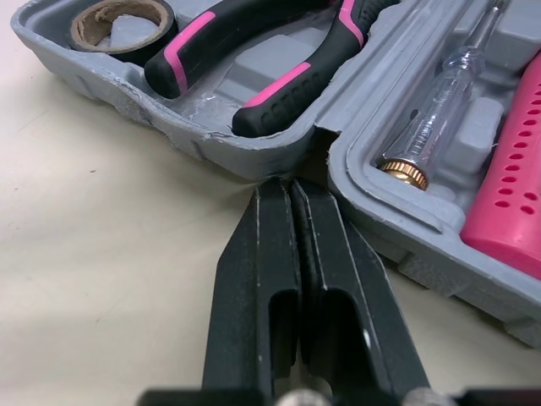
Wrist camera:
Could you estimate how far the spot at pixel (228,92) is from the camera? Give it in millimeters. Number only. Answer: 121
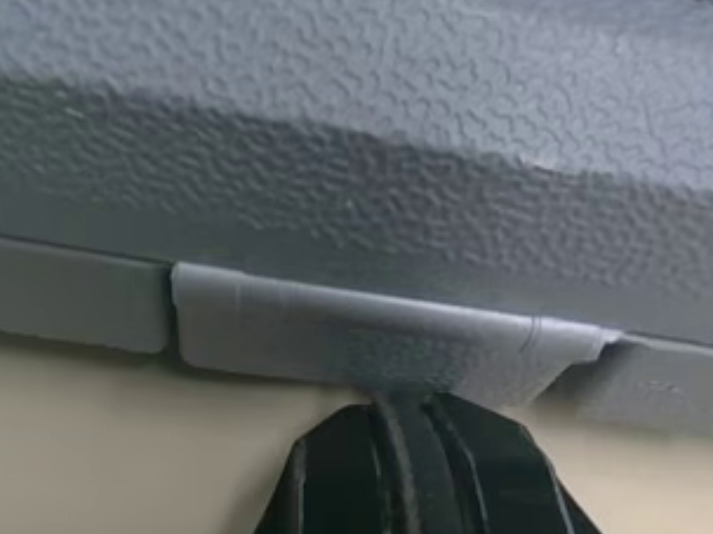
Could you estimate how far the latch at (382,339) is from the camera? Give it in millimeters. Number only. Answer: 86
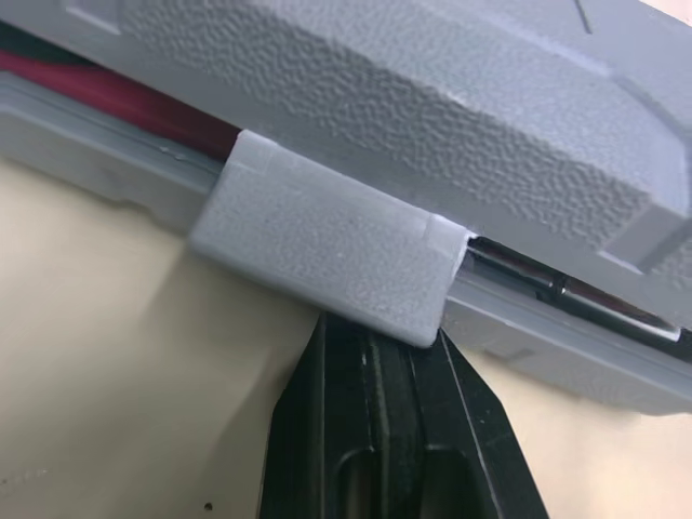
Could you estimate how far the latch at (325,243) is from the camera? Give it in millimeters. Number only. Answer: 60
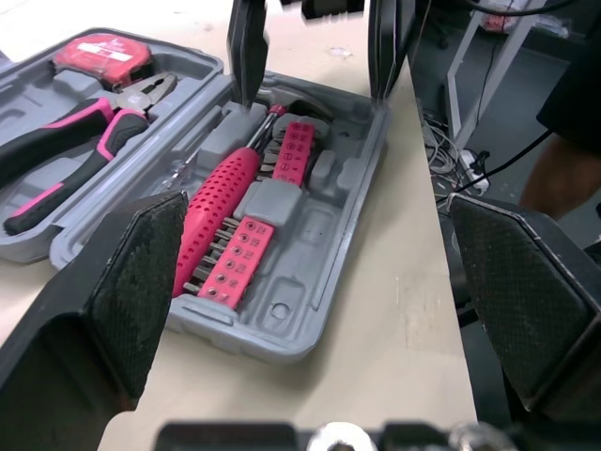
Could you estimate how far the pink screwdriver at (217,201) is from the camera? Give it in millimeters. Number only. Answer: 184
